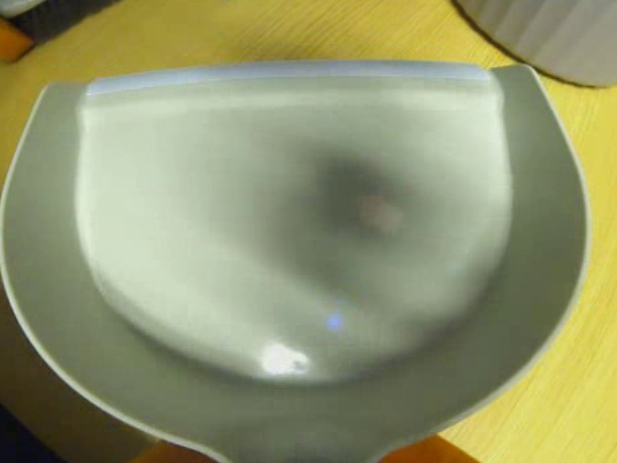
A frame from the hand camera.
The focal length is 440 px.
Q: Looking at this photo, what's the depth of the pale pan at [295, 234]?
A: 16 centimetres, roughly.
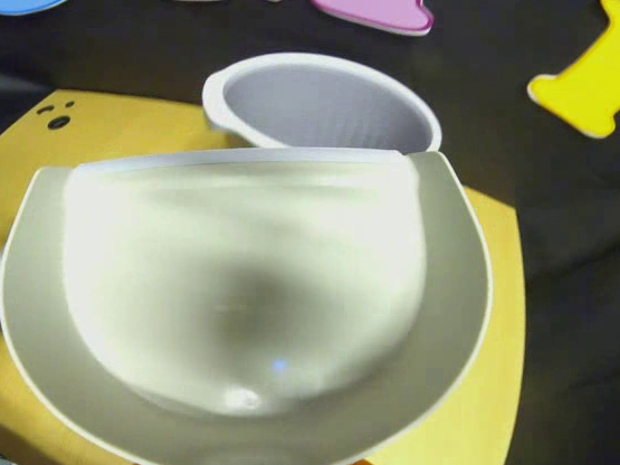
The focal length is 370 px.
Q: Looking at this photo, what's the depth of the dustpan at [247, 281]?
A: 16 centimetres, roughly.
